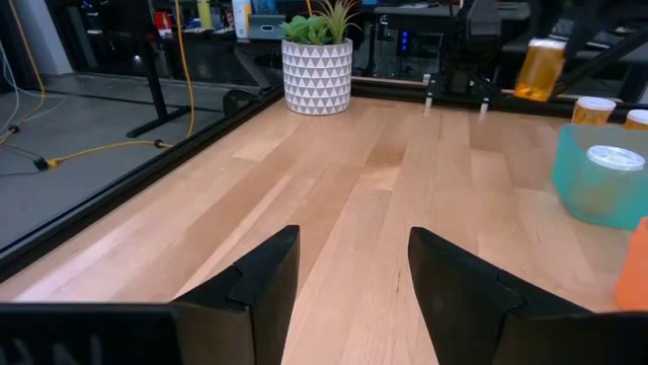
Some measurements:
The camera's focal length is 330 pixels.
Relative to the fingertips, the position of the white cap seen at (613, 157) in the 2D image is higher.
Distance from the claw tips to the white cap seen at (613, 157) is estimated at 0.35m.
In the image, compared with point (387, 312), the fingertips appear higher.
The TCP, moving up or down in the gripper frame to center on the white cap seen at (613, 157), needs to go 0.03m down.
